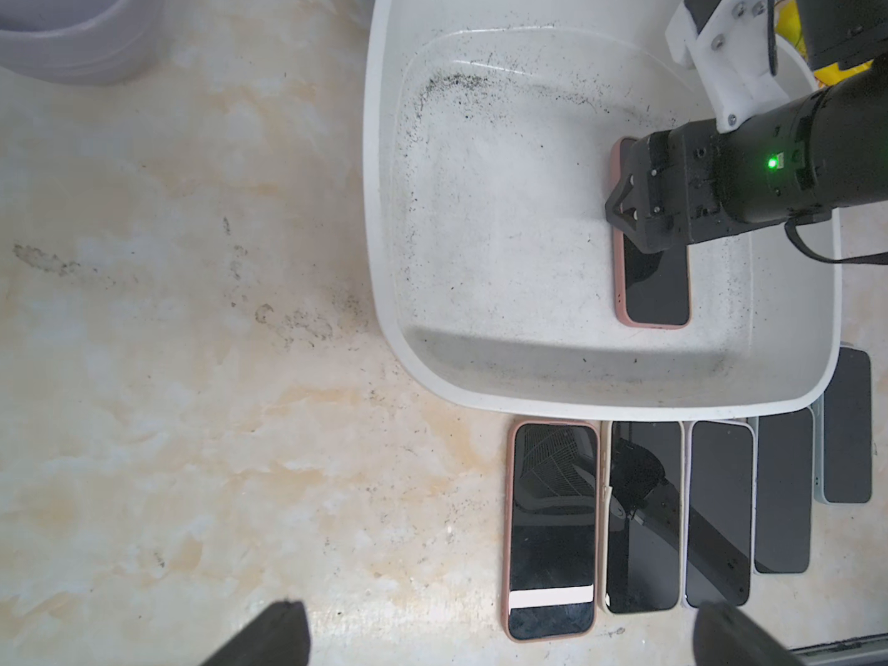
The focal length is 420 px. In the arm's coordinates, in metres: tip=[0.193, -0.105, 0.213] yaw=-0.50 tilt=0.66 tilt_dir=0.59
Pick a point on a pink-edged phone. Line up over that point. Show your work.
Pink-edged phone: pixel (651, 276)
Where the gripper would land: (384, 481)
Offset right in the picture ≈ 0.211 m
Offset up in the picture ≈ 0.147 m
Picture right, in the arm's axes = (cos(yaw), sin(yaw)) = (cos(-0.50), sin(-0.50)) = (0.878, -0.479)
Picture up, in the arm's axes = (-sin(yaw), cos(yaw)) = (0.479, 0.878)
Move = offset right × picture right + offset up × picture up = 0.211 × (0.878, -0.479) + 0.147 × (0.479, 0.878) = (0.256, 0.028) m
Target = tip + move = (0.193, -0.105) + (0.256, 0.028) = (0.449, -0.077) m
Distance to move = √(0.256² + 0.028²) = 0.258 m
Lined up before the move (within 0.02 m)? 0.258 ≥ 0.02, so no
